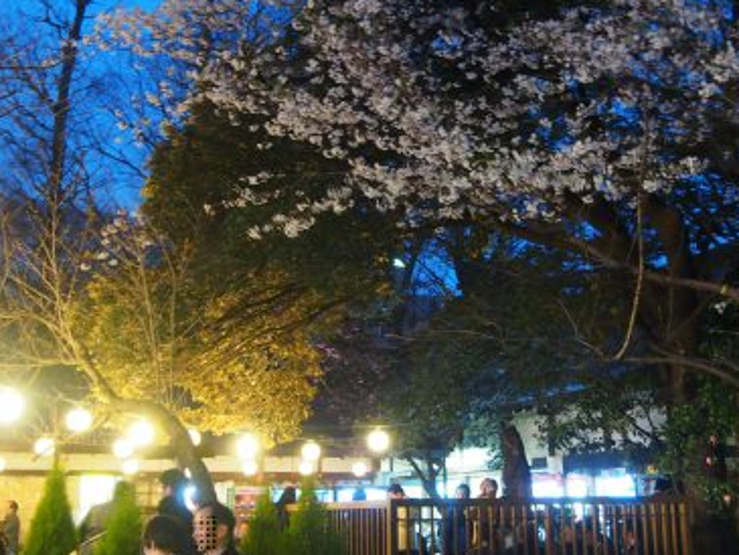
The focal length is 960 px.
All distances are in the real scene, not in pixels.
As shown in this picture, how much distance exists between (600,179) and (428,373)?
5.93 meters

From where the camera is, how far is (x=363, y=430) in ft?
66.2

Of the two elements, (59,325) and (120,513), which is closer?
(120,513)

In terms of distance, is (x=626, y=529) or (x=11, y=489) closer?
(x=626, y=529)

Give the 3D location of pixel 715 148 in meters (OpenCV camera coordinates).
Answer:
(3.81, -1.41, 10.46)

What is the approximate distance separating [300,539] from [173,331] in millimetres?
4229

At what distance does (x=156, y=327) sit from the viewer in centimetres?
1295

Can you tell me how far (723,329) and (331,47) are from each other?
21.9ft

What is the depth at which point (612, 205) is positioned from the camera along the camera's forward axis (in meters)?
12.1

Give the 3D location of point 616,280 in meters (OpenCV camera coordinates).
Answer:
(3.38, 0.04, 13.03)

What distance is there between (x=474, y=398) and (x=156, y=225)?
6007 millimetres

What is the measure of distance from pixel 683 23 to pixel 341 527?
6627mm

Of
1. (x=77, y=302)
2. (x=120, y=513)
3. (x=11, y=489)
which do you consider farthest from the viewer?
(x=11, y=489)

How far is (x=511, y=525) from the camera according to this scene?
35.3 ft

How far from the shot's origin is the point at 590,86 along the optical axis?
442 inches

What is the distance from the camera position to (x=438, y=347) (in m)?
15.2

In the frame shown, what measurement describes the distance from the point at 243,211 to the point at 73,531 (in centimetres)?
483

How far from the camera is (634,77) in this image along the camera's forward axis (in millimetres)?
10266

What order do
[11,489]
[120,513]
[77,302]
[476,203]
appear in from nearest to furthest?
[120,513], [476,203], [77,302], [11,489]

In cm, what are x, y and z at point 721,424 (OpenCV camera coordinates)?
(429, 179, 1156)

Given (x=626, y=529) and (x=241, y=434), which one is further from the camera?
(x=241, y=434)

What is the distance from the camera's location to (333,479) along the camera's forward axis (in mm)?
21024

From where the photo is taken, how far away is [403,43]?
11.0 meters
